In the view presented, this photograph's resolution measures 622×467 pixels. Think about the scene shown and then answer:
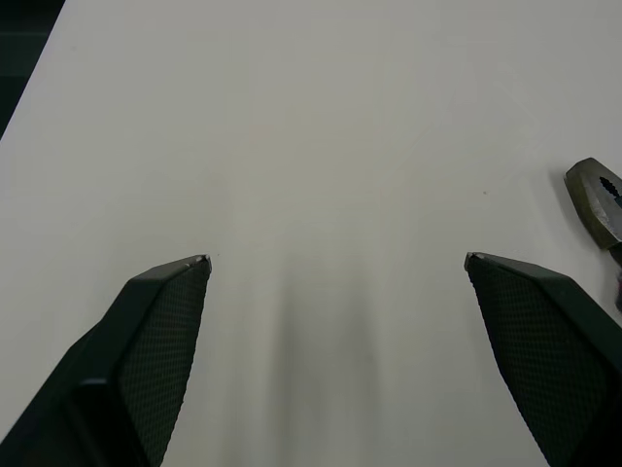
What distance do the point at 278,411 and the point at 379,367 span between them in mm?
43

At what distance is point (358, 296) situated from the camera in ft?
0.544

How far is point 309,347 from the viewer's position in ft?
0.519

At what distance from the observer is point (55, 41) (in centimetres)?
26.5

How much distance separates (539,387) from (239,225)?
0.142 metres

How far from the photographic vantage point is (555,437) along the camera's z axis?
67 millimetres

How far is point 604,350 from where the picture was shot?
57 mm

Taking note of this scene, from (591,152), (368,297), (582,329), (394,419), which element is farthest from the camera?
(591,152)

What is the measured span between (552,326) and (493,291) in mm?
21

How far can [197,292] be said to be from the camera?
93 mm

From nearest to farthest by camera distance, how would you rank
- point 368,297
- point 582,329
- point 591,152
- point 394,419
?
1. point 582,329
2. point 394,419
3. point 368,297
4. point 591,152

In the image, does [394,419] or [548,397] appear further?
[394,419]

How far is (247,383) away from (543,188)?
0.166 m

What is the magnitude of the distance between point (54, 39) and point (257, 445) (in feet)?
0.975

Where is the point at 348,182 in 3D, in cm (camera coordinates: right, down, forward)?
(2.0, -2.8, 19.2)

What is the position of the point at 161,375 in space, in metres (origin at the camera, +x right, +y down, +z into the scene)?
(-0.027, 0.025, 0.070)

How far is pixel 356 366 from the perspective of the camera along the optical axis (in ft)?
0.502

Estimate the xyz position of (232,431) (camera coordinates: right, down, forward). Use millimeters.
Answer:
(-29, 75, 146)

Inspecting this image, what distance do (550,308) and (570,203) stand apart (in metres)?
0.143

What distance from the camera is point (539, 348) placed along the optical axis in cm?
7.1

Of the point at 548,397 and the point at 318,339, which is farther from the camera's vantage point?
the point at 318,339

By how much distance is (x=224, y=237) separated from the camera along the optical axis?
0.601ft

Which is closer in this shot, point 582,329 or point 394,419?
point 582,329
